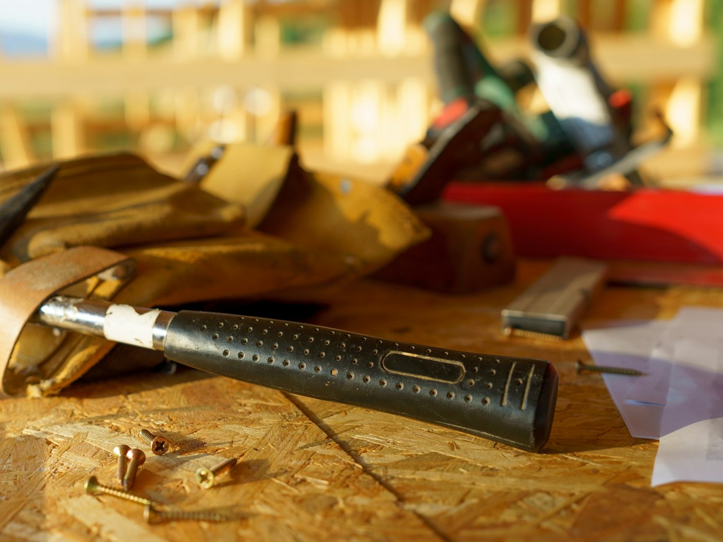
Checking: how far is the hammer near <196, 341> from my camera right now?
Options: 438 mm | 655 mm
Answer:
438 mm
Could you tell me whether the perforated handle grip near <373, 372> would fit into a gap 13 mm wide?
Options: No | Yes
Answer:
No
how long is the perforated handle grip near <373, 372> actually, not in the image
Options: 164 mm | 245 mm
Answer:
164 mm
